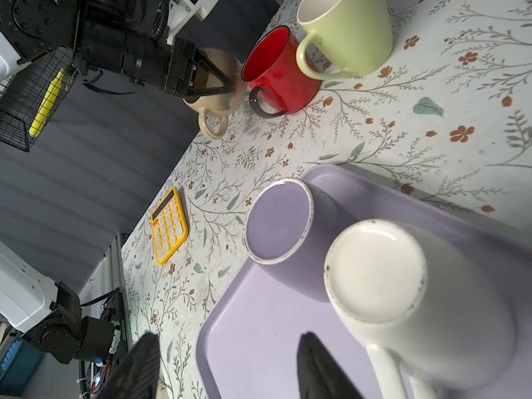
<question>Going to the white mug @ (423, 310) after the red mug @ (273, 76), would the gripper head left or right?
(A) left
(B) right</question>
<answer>B</answer>
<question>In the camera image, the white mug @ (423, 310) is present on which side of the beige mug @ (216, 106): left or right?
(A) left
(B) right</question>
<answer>B</answer>
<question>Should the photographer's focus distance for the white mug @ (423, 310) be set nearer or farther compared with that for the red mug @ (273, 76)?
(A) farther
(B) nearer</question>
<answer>B</answer>
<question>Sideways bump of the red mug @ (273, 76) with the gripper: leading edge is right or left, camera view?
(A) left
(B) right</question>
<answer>B</answer>
